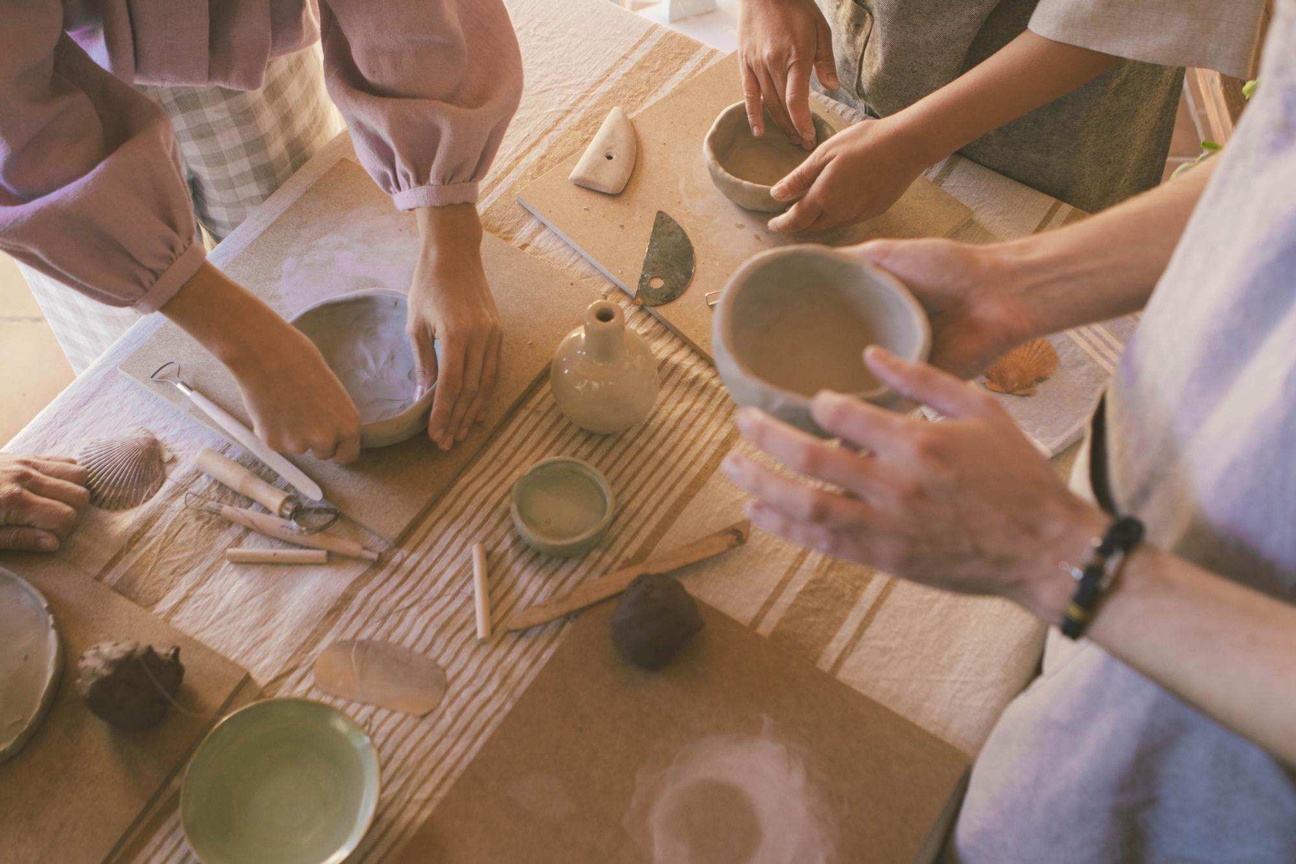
Determine the physical width of the clay bowl with fingerprints located at [810, 330].
A: 129 mm
B: 224 mm
C: 74 mm
D: 43 mm
A
the green ceramic plate, width
A: 64 mm
B: 131 mm
B
Quick check: the small ceramic vase wider than 40 mm?
A: No
B: Yes
B
